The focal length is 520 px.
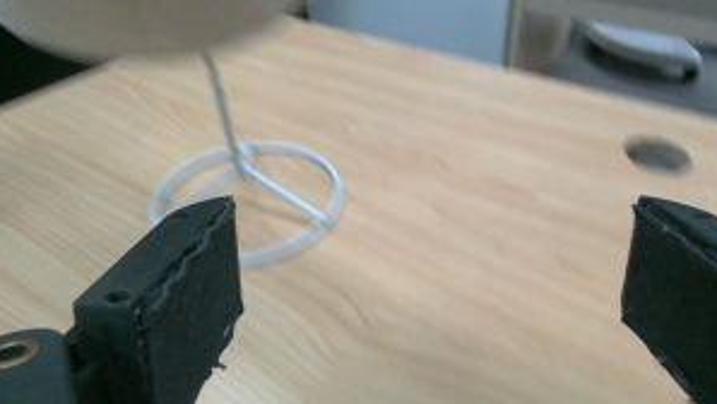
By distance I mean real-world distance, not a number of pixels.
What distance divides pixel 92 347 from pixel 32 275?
327 millimetres

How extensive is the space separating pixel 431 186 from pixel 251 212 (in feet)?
0.437

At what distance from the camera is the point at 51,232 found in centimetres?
37.4

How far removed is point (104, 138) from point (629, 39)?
1.771 m

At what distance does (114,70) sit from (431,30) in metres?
0.758

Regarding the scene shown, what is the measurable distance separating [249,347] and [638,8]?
1.320m

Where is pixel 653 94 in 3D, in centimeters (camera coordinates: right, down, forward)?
(95.2, -34.6, 162.6)

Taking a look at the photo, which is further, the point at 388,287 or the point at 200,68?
the point at 200,68

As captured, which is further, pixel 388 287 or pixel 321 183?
pixel 321 183

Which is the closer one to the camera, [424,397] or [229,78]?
[424,397]

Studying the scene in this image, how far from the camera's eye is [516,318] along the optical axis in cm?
29.3

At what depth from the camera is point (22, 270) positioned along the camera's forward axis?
346mm

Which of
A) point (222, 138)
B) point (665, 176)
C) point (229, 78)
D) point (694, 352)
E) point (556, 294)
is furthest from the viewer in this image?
point (229, 78)

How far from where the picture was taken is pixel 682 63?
1661 mm

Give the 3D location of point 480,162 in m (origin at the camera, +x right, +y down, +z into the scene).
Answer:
(0.097, -0.032, 0.414)

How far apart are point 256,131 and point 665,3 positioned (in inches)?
45.93

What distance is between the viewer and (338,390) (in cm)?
26.6

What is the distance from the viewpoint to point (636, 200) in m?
0.366

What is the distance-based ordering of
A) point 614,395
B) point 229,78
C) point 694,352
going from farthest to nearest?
point 229,78
point 614,395
point 694,352

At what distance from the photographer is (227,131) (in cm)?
34.6

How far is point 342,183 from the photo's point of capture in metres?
0.397

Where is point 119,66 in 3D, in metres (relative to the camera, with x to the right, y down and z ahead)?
(-0.267, -0.153, 0.596)

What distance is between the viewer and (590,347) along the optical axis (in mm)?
275
